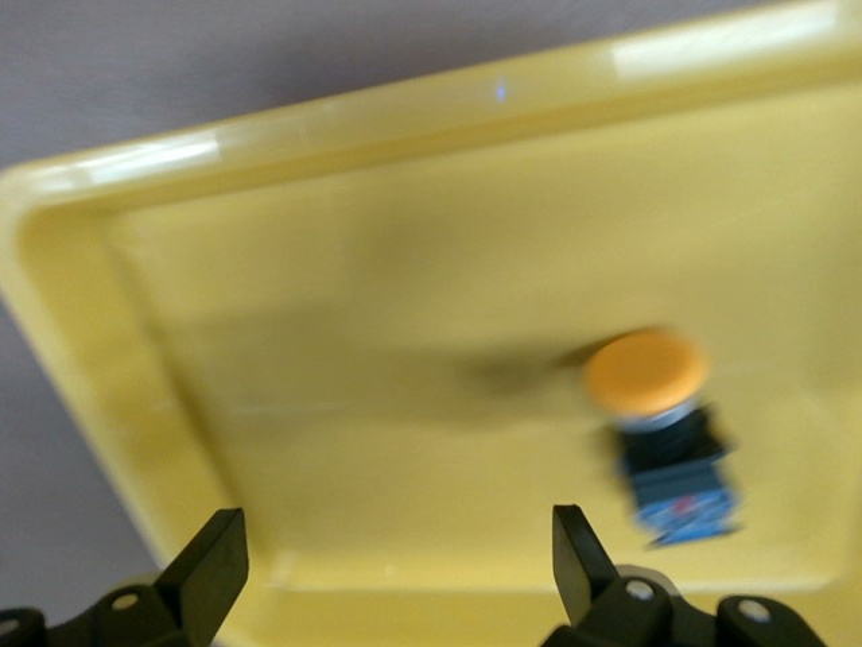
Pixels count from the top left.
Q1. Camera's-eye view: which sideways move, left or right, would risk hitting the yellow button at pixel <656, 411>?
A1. right

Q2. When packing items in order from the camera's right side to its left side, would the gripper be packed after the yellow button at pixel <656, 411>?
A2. yes

